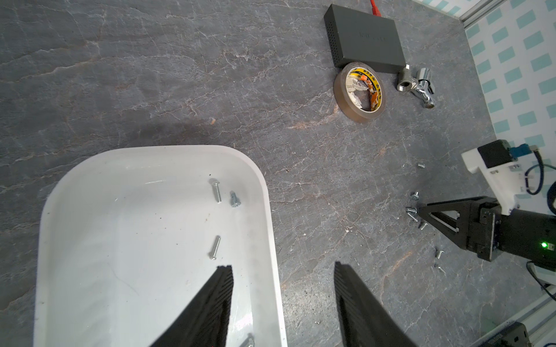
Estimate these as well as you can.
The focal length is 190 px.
(1) lateral delta fingertips to the long silver screw at pixel 215,184
A rough figure will do.
Solution: Left: 8 centimeters.
(2) Tell me how much farther the gripper must advance to line up with the long silver screw at pixel 215,184. A rough figure will do.
Solution: Around 14 centimeters.
(3) Needed: the hand-frame displacement taking the fingertips to the tape at pixel 358,84. A rough figure will do.
Solution: Right: 14 centimeters, up: 6 centimeters, forward: 31 centimeters.
